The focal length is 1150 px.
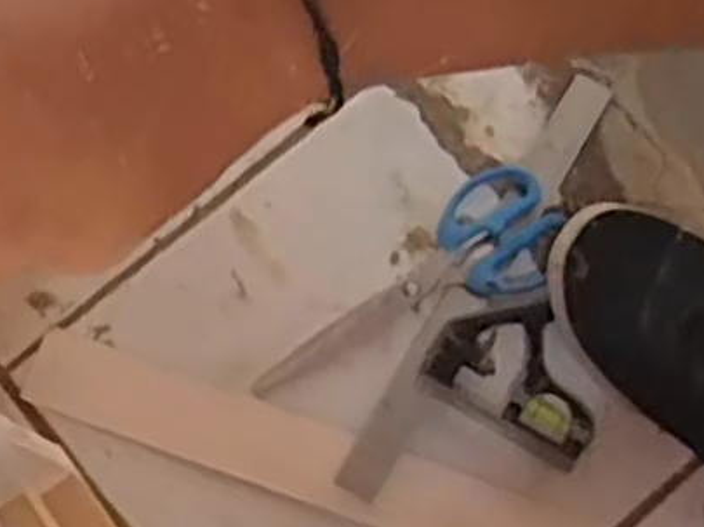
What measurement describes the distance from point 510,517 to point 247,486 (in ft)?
0.500

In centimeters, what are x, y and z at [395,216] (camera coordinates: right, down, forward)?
(2.6, -2.8, 70.0)

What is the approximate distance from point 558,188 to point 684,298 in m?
0.116

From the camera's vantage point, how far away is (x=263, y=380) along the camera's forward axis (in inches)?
26.55

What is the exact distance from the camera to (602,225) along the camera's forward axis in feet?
2.176

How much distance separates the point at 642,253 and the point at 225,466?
26.7cm

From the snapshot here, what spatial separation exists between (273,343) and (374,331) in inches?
2.37

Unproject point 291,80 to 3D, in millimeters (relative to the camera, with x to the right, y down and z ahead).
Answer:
(-13, -40, 252)

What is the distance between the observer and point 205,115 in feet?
0.820

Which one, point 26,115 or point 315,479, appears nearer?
point 26,115

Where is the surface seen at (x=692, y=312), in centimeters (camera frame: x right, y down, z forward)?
(18.8, 2.7, 64.5)

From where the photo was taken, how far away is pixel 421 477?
666 mm

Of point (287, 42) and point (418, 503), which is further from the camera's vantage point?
point (418, 503)

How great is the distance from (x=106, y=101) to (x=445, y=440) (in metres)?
0.467

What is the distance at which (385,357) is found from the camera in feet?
2.215

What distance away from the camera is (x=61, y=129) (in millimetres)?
236

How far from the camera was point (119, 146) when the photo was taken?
246mm

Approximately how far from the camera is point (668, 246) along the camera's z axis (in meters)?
0.667

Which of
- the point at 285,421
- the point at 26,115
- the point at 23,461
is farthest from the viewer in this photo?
the point at 285,421

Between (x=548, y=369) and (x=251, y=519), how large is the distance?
193mm

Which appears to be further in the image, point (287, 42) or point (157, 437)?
point (157, 437)

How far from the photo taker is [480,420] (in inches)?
26.35

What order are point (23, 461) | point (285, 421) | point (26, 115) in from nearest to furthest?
point (26, 115) < point (23, 461) < point (285, 421)
